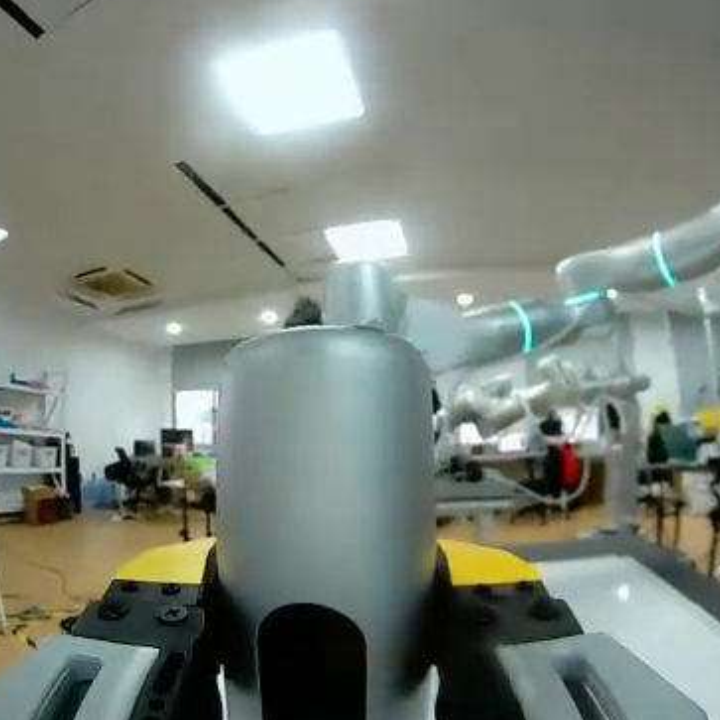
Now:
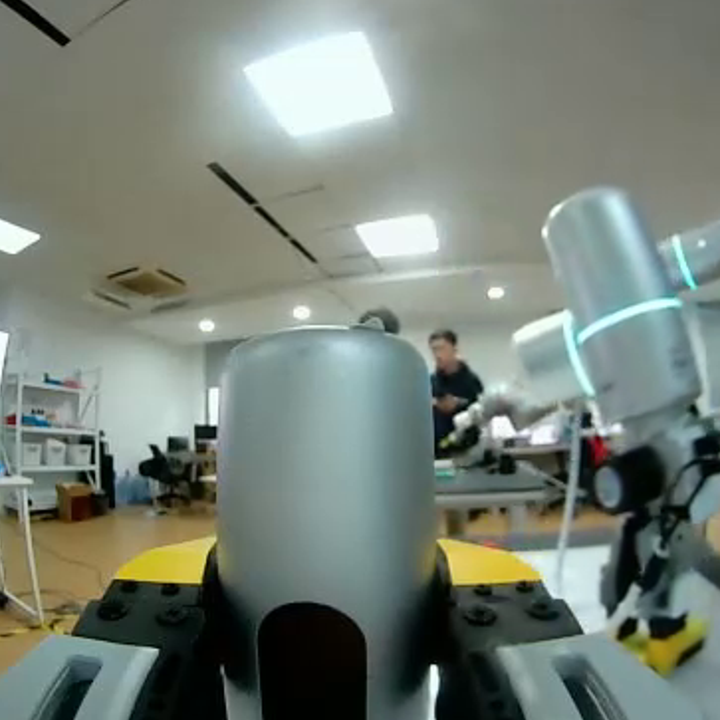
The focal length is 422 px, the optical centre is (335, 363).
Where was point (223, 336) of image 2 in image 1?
[189, 339]
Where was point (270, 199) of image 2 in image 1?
[238, 200]
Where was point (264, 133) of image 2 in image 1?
[234, 133]
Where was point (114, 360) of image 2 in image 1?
[80, 361]
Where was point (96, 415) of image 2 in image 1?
[61, 417]
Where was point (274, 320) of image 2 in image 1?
[242, 324]
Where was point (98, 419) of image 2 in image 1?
[63, 421]
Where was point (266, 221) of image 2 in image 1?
[234, 222]
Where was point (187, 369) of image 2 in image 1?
[153, 372]
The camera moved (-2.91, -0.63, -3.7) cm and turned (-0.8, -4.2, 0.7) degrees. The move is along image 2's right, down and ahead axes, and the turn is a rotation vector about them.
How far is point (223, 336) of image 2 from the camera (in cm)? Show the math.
Match in image 1: (189, 339)
Lens distortion: small
Without the rotation = (189, 339) rotated by (0.8, 4.2, -0.7) degrees = (222, 335)
Parallax in x = 222 - 223 = -1 px, too small to triangulate
Depth by eye ~ 572.6 cm
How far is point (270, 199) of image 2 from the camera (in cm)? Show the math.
Match in image 1: (238, 200)
Lens distortion: too large to triangulate
Depth by eye ~ 285.6 cm
